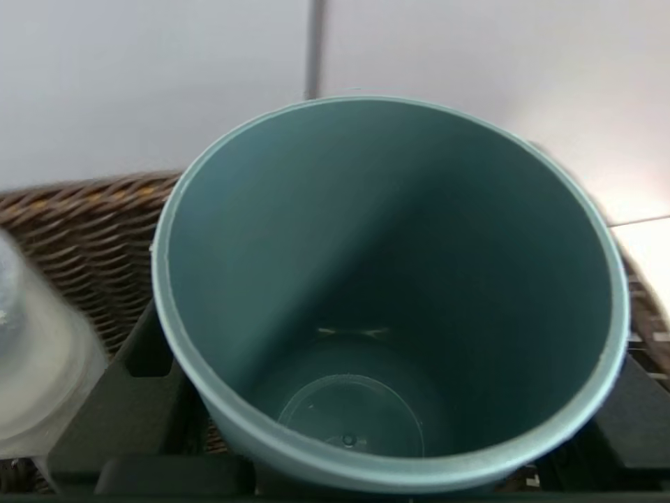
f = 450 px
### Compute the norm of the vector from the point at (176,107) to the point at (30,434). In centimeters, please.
Best guess: 12 centimeters.

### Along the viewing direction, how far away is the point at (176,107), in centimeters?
The point at (176,107) sits about 16 centimeters away.

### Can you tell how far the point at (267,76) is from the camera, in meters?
Roughly 0.16 meters.

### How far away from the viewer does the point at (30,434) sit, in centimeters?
It's about 11 centimeters away.

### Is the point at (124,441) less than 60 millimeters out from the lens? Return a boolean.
False

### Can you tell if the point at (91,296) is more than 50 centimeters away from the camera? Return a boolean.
False

